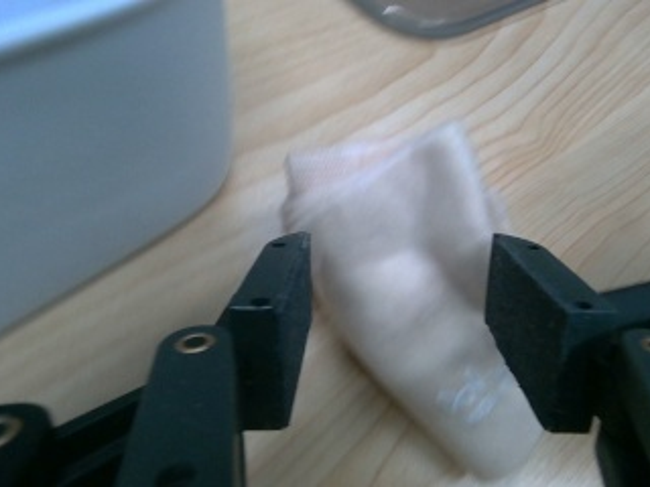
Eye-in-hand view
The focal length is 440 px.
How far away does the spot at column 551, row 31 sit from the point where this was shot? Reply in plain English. Depth: 221mm.
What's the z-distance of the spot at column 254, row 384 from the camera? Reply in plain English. The spot at column 254, row 384 sits about 73mm away.
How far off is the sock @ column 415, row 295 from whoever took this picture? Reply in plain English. About 112mm from the camera.
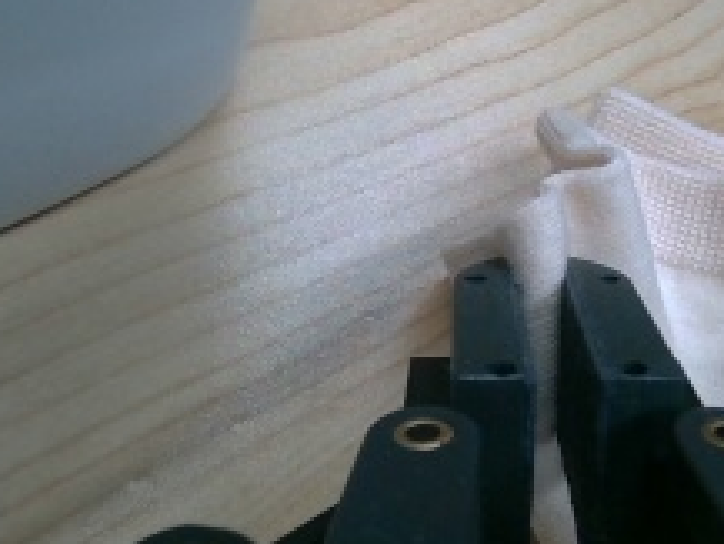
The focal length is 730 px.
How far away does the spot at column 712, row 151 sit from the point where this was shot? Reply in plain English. Depth: 139mm.
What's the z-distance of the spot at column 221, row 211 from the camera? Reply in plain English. The spot at column 221, row 211 sits about 128mm away.
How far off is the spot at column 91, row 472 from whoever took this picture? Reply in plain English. About 106mm from the camera.
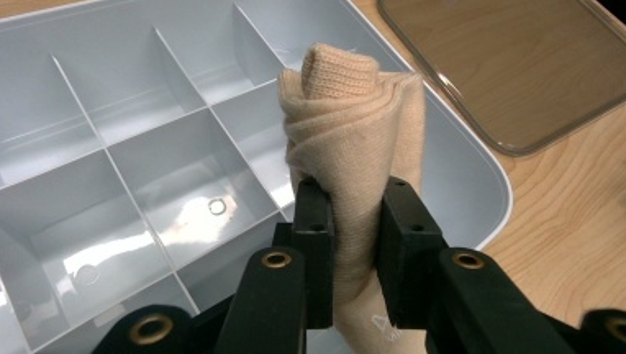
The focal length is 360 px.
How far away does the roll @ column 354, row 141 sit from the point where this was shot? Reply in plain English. Depth: 82mm.
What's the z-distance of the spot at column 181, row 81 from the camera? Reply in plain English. The spot at column 181, row 81 sits about 241mm away.
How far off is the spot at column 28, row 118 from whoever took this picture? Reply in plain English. About 235mm from the camera.
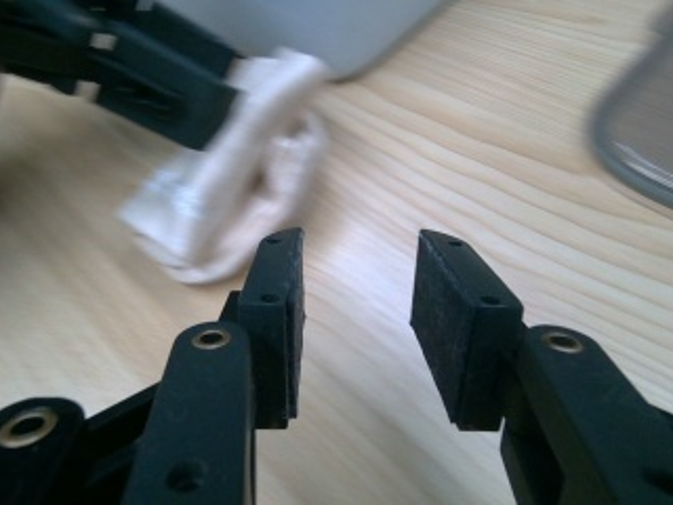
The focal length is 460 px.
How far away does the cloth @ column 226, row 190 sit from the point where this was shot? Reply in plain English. Depth: 151mm.
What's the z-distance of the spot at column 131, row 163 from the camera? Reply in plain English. The spot at column 131, row 163 sits about 204mm away.
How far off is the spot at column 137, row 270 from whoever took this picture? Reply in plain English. About 169mm from the camera.
